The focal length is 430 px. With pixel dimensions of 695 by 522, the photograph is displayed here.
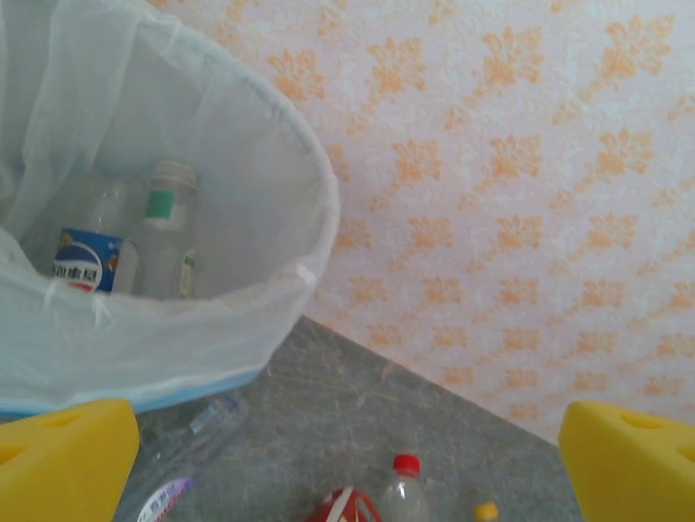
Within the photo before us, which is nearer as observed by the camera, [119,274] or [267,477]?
[119,274]

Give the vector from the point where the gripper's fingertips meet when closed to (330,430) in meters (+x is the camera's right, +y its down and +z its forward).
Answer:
(-0.016, 0.175, 0.438)

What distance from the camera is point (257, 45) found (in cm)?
38.2

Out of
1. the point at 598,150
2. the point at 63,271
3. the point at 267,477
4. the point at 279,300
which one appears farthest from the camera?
the point at 267,477

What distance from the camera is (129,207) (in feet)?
1.32

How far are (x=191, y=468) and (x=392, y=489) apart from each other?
0.23 m

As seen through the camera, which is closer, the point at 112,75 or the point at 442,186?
the point at 112,75

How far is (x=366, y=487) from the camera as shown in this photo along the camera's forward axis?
1.688 feet

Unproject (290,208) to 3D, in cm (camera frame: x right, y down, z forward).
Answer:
(-4.2, -4.4, 34.7)

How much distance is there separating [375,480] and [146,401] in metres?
0.35

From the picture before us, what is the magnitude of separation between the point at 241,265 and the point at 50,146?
0.616 ft

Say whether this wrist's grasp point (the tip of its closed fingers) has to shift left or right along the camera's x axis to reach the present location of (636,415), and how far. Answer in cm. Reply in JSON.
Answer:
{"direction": "right", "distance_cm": 5.6}

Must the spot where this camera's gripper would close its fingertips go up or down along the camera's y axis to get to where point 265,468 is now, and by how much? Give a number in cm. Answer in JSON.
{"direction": "down", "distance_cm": 19.0}

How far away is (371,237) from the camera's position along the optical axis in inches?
20.06

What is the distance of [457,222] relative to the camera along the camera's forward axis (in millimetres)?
475

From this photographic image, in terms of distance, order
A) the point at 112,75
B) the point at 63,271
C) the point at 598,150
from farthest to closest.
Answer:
the point at 598,150 → the point at 63,271 → the point at 112,75

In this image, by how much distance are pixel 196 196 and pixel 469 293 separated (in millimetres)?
347

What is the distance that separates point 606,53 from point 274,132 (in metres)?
0.28

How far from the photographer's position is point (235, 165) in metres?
0.39

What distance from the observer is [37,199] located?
37.8 cm

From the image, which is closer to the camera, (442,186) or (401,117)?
(401,117)

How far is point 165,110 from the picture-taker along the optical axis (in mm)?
370

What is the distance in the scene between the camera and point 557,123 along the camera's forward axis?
0.38m

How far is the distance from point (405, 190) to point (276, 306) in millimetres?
256

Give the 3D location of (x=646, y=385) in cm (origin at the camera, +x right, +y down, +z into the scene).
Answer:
(43.9, 17.8, 61.0)

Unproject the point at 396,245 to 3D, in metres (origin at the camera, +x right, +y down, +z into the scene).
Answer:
(0.065, -0.020, 0.511)

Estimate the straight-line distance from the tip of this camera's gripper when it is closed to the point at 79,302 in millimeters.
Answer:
146
